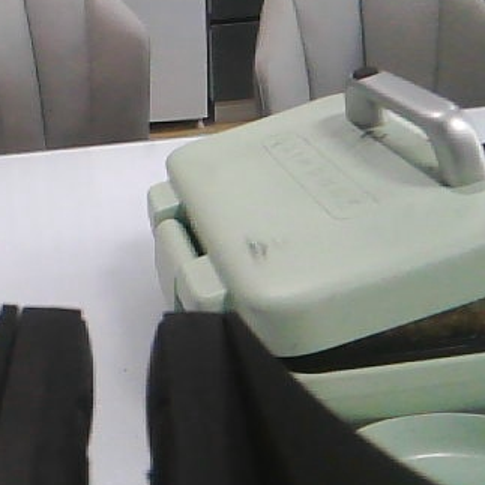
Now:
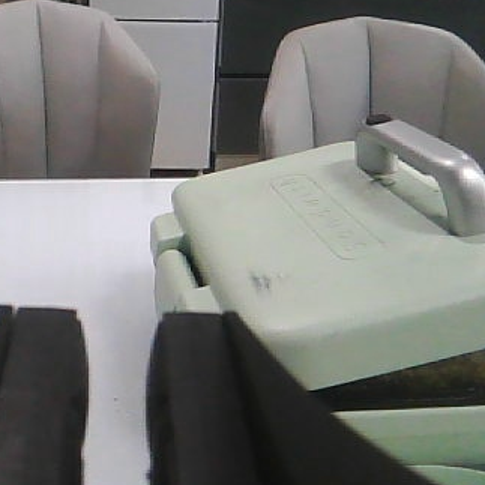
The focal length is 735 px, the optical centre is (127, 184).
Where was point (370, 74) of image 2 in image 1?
[361, 12]
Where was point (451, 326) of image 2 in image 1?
[447, 279]
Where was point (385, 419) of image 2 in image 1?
[387, 374]
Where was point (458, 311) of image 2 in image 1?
[453, 264]
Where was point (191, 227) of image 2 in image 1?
[187, 195]
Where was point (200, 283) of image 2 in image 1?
[199, 252]
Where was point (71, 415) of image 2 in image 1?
on the gripper
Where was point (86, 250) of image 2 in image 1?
[87, 221]
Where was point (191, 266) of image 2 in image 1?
[189, 234]
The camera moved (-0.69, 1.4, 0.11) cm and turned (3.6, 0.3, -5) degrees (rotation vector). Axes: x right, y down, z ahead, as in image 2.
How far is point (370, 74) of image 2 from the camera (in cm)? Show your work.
In image 1: (361, 12)
Lens distortion: small
Without the rotation = (361, 12) rotated by (-3.6, -0.3, 5) degrees = (366, 81)
Disparity in y = 81 - 74 = 7 px, too small to triangulate
Depth: about 142.7 cm
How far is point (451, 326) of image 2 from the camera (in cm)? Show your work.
In image 1: (447, 279)
Lens distortion: small
Without the rotation = (447, 279) rotated by (-3.6, -0.3, 5) degrees = (434, 354)
Disparity in y = 354 - 326 = 28 px
Pixels from centre = 354 - 184 = 170 px
Depth = (focal length * move down - pixels from centre * move ahead) / disparity = (735 * 1.4 - 170 * 0.11) / 28 = (1029 - 18.7) / 28 = 1010.3 / 28 = 36.1 cm
